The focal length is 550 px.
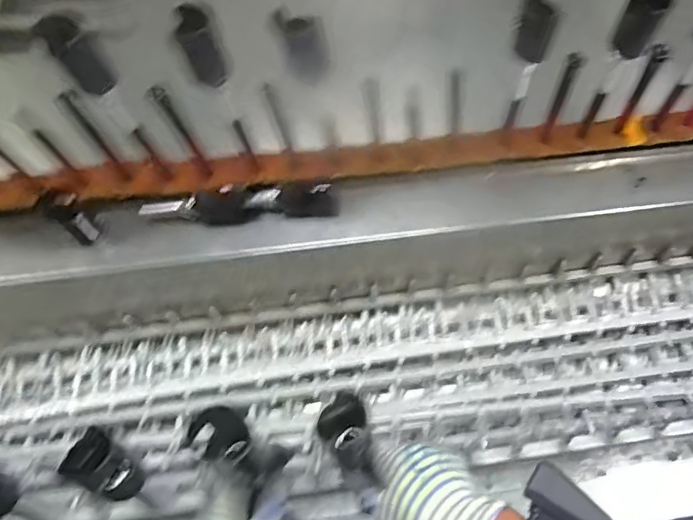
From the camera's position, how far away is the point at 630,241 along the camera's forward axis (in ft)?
2.536

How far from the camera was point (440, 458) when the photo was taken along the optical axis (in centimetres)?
44.8

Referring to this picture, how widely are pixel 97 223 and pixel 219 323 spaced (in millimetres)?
202

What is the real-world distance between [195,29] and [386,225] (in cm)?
31.3

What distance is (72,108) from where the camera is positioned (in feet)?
2.079

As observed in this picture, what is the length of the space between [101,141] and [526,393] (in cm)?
59.8

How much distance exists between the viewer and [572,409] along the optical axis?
2.203ft

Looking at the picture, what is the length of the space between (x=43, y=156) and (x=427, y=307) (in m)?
0.506

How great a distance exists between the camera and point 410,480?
434 millimetres

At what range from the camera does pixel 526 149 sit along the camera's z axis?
69.0 cm

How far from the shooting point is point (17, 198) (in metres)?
0.735

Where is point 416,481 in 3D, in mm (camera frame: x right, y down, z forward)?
(60, 175, 433)

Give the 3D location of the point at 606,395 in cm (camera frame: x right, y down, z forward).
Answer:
(34.5, 17.8, 67.2)

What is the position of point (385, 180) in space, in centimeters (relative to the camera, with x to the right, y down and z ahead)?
(5.9, -10.3, 71.3)

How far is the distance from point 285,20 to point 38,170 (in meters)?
0.376

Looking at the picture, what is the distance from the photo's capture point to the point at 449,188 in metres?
0.714

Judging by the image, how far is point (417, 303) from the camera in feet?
2.606

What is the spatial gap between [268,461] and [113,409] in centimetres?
34.7
